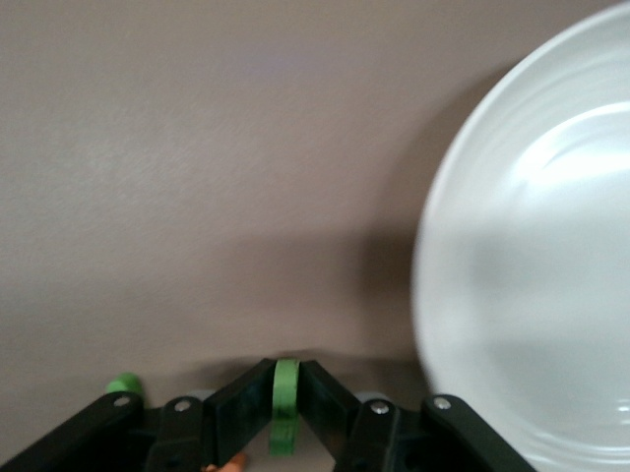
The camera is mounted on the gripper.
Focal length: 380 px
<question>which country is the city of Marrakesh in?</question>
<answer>Marrakesh is in Morocco.</answer>
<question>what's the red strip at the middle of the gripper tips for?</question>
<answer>The strip there is green, not red, and the photo doesn't show what it's for.</answer>
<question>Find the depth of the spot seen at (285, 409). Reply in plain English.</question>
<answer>Its depth is about 5.3 in.</answer>
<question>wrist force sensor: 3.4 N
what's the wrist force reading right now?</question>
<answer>The wrist force sensor reads 3.4 N.</answer>
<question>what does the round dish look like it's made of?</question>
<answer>glossy ceramic or plastic</answer>
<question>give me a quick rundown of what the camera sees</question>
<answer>A shiny white round dish sits on the right, partly cut off by the frame, on a plain beige-brown surface. Black gripper fingers with screws reach in from the bottom, with a bright green strip where they meet. Soft shadows fall around the dish and gripper, and the rest of the surface looks empty.</answer>
